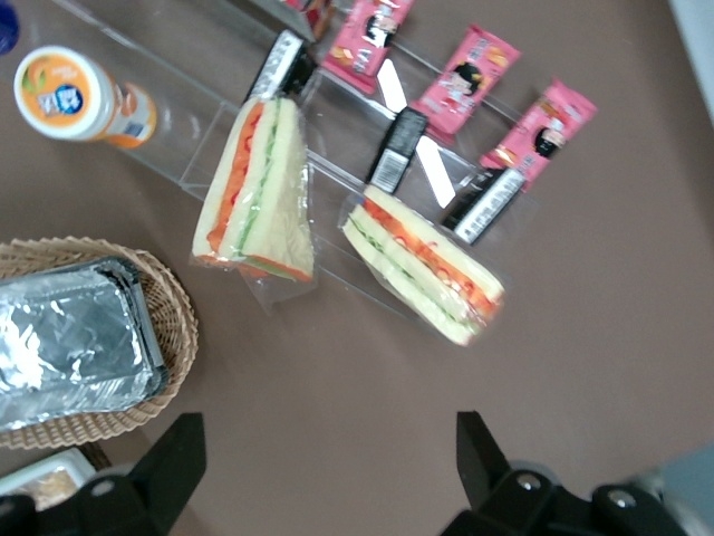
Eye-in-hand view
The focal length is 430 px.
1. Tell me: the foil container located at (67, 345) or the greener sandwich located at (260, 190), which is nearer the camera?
greener sandwich
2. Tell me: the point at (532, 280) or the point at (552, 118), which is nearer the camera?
point at (552, 118)
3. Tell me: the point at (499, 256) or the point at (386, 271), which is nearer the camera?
point at (386, 271)
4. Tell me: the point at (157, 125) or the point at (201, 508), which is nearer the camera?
point at (157, 125)
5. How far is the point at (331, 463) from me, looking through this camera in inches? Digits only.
22.1
